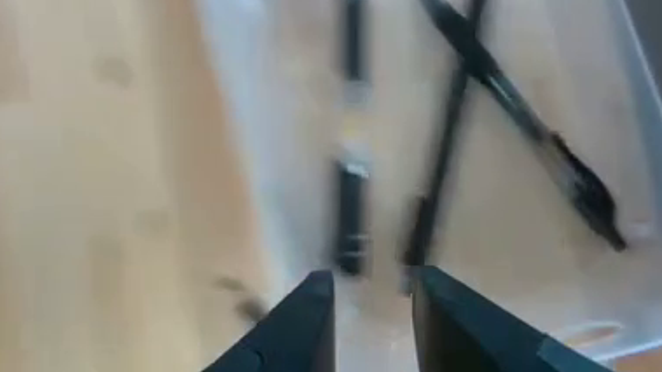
Operator: Give me the range from the camera to the black pens near x=517, y=98. Roughly is fine. Write numbers in words.
Robot: Twenty-six centimetres
Operator: How far from the camera would you say point x=512, y=79 is? Roughly is fine. Write numbers in words.
Robot: Twenty-six centimetres
Operator: I want to know how far point x=491, y=206 is from the camera. Roughly is fine. Write numbers in words.
Robot: Twenty-five centimetres
Operator: If I'm looking through this camera, how far away is point x=44, y=23? Roughly is fine. Write numbers in words.
Robot: Twenty-eight centimetres
Operator: Length of the straight line joining point x=44, y=23 and the black pens near x=517, y=98? Roughly is fine. Write numbers in words.
Robot: Twenty-three centimetres
Operator: distance from camera to point x=172, y=170? Roughly is fine. Write numbers in words.
Robot: Twenty-seven centimetres
Operator: How far into the scene is point x=294, y=364, counting from the camera? Roughly is fine. Write numbers in words.
Robot: Seven centimetres
